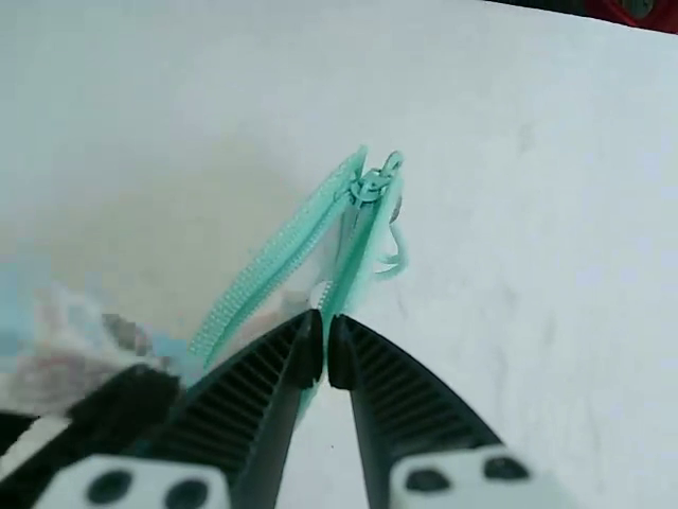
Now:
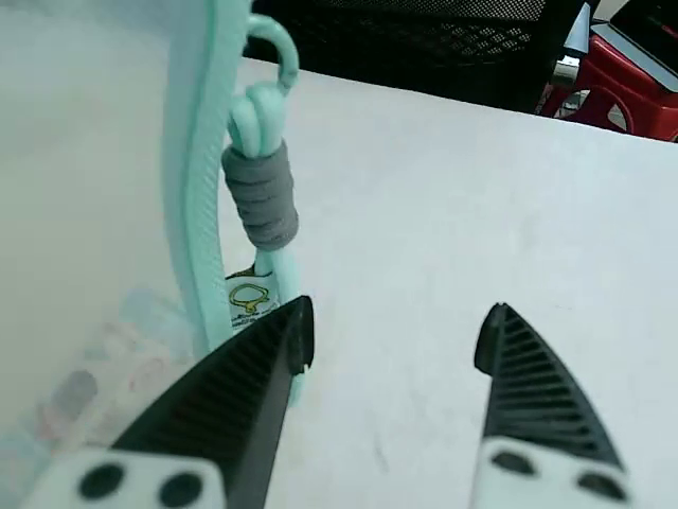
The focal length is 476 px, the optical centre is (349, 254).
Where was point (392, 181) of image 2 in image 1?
[417, 69]
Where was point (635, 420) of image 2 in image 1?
[573, 264]
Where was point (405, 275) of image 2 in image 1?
[422, 158]
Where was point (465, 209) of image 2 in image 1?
[477, 95]
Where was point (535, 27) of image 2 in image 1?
out of view
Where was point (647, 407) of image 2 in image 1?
[585, 256]
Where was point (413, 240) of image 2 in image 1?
[431, 127]
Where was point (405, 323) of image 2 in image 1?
[419, 198]
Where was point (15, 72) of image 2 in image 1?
out of view
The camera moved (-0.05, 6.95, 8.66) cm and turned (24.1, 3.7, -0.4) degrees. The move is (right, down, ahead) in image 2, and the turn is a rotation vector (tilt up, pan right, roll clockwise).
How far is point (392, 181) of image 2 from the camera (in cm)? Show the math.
Match in image 1: (417, 69)
Lens distortion: small
With the camera's turn undone = (417, 69) rotated by (-24.1, -3.7, 0.4) degrees = (383, 279)
Disparity in y = 279 - 181 = 98 px
Pixels from centre = 279 - 254 = 25 px
Depth = (focal length × move down - pixels from centre × move ahead) / disparity = (476 × 6.95 - 25 × 8.66) / 98 = (3308.2 - 216.5) / 98 = 3091.7 / 98 = 31.5 cm
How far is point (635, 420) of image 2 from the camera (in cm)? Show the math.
Match in image 1: (573, 264)
Lens distortion: small
With the camera's turn undone = (573, 264) rotated by (-24.1, -3.7, 0.4) degrees = (556, 477)
Disparity in x = 556 - 635 = -79 px
Pixels from centre = 556 - 349 = 207 px
Depth = (focal length × move right - pixels from centre × move ahead) / disparity = (476 × (-0.05) - 207 × 8.66) / (-79) = (-23.8 - 1792.62) / (-79) = -1816.42 / (-79) = 23.0 cm
